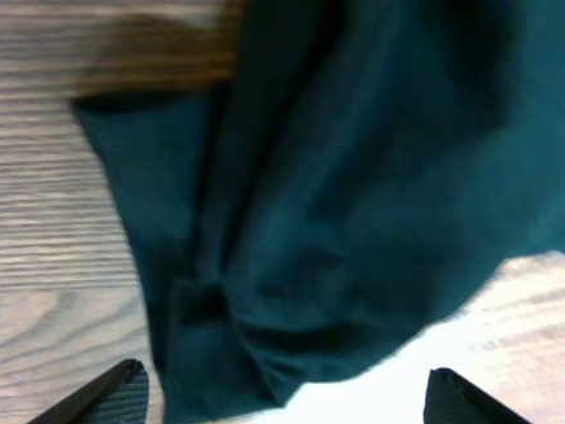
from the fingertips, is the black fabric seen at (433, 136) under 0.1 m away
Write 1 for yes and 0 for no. 1
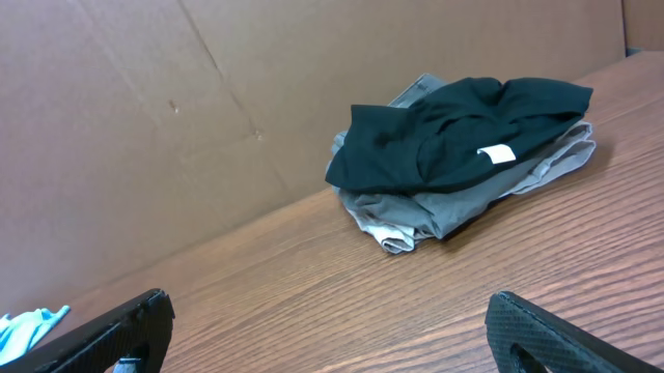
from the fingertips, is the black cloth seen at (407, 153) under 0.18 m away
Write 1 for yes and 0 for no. 0
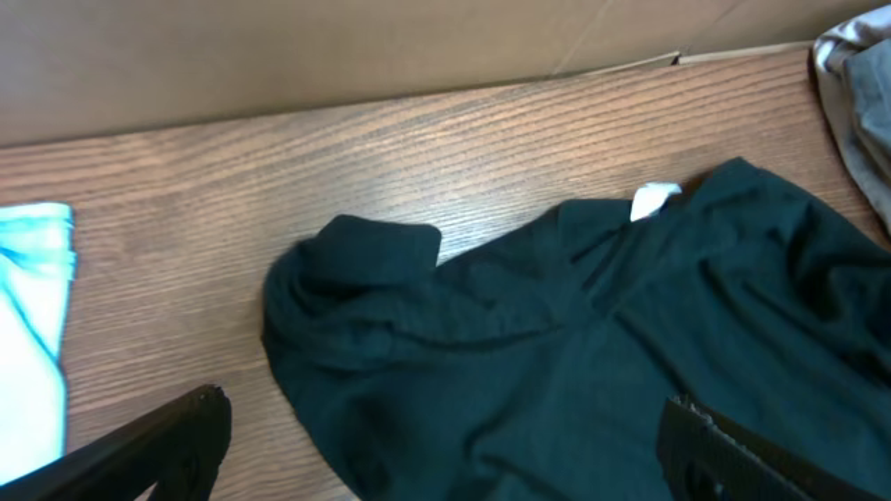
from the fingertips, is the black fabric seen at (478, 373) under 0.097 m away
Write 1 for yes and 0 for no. 0
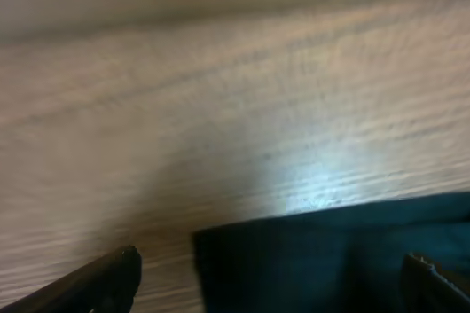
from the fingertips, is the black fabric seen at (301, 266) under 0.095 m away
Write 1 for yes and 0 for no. 1
